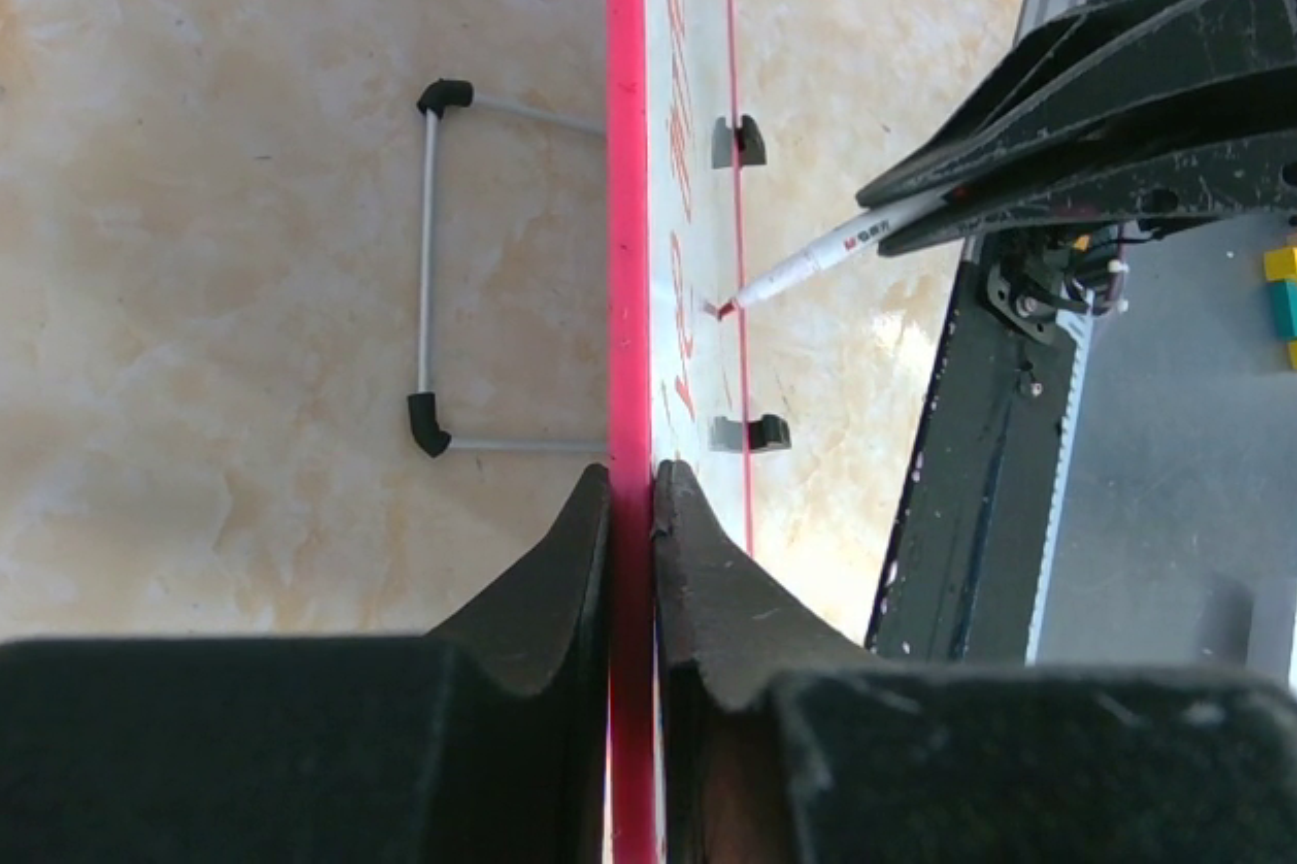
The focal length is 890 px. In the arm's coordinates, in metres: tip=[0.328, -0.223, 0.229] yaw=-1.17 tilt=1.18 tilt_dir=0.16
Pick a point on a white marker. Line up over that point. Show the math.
White marker: at (856, 234)
Where the gripper would land: (349, 543)
Gap right in the picture ≈ 0.109 m
Gap up in the picture ≈ 0.088 m
Picture right, in the arm's axes = (cos(yaw), sin(yaw)) = (cos(-1.17), sin(-1.17)) = (0.390, -0.921)
Picture up, in the arm's axes = (-sin(yaw), cos(yaw)) = (0.921, 0.390)
Move = gap right · picture right + gap up · picture up = 0.109 · (0.390, -0.921) + 0.088 · (0.921, 0.390) = (0.124, -0.066) m
Goal = tip + move = (0.328, -0.223) + (0.124, -0.066) = (0.452, -0.289) m
Length of the move = √(0.124² + (-0.066)²) = 0.140 m
Lined up before moving (within 0.02 m)? 0.140 ≥ 0.02, so no
